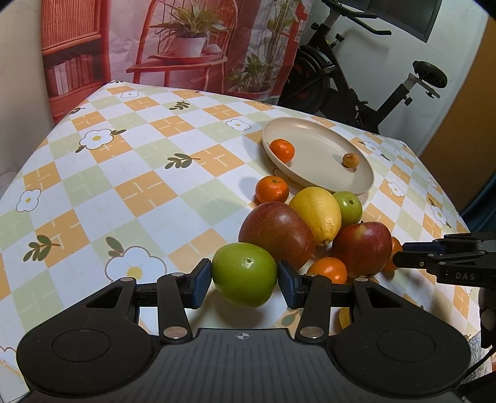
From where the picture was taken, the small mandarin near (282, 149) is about 31 centimeters away.
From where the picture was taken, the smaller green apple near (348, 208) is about 25 centimeters away.
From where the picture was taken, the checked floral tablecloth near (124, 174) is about 26 centimeters away.
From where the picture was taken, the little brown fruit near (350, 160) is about 36 centimeters away.
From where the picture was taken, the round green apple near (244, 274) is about 13 centimeters away.
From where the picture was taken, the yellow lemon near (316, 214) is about 22 centimeters away.
